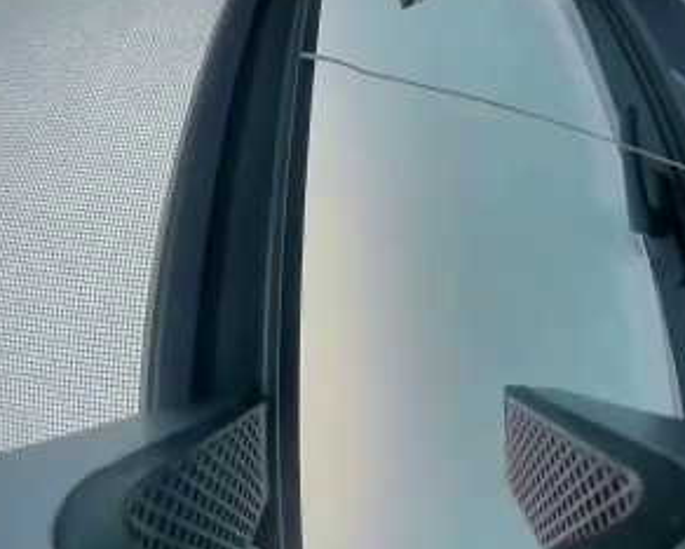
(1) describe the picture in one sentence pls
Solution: A close-up of a smooth pale panel in a dark frame, with a thin wire across it, a fine mesh surface at left and two gripper fingers with grid-textured pads at the bottom.
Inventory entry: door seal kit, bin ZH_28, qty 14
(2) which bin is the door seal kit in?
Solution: ZH_28
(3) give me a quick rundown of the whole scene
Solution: The gripper's two fingers are open at the bottom, in front of a tall pale panel with dark edges. A dark handle-like part sits on the right edge, and a thin wire runs across the upper part. The left side is filled by a light surface with a fine mesh pattern.
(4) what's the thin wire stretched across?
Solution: The pale, smooth panel
(5) Given 55 centimetres, is point (611,198) nearer the camera than that?
Solution: yes
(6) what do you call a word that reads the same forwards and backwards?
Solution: A palindrome
(7) Work out whether point (221,439) or the point seen at (294,245) is the more distant one. Answer in a sentence.
Solution: From the camera's viewpoint, the farther of point (221,439) and the point seen at (294,245) is the point seen at (294,245).
